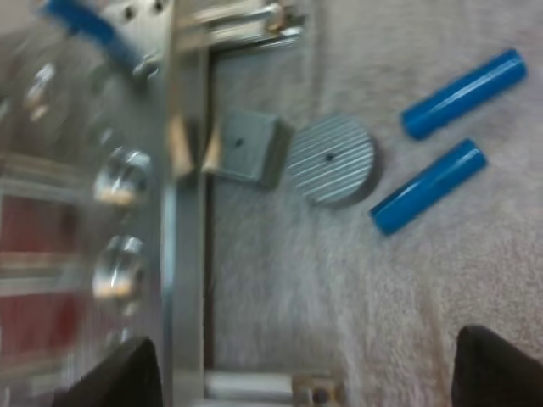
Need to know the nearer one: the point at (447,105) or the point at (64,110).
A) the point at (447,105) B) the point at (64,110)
A)
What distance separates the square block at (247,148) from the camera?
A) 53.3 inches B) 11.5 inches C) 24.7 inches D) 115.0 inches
B)
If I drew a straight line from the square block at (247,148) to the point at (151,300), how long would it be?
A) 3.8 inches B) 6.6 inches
A)
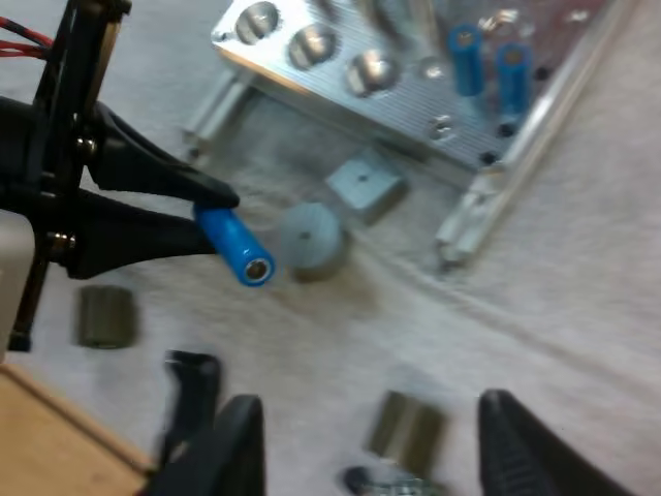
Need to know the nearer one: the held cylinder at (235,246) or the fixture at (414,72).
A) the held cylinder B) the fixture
A)
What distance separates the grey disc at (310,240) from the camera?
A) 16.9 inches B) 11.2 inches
A)
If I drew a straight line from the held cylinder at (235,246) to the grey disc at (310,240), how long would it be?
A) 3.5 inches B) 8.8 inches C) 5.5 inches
C)
